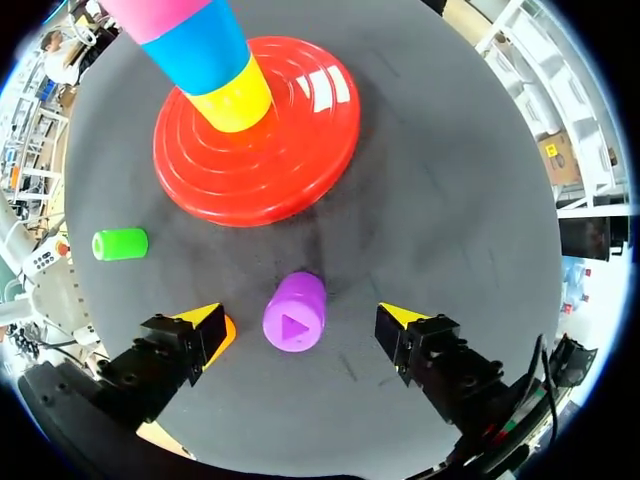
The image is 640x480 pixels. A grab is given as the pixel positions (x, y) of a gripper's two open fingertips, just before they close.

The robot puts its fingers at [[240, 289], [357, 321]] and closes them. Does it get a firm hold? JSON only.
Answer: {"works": true}

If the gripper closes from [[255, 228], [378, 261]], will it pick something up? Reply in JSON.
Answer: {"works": false, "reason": "misses"}

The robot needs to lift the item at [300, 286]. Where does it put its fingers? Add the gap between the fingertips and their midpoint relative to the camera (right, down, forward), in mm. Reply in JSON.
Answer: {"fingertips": [[259, 290], [339, 316]], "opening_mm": 51, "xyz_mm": [-6, 43, 122]}

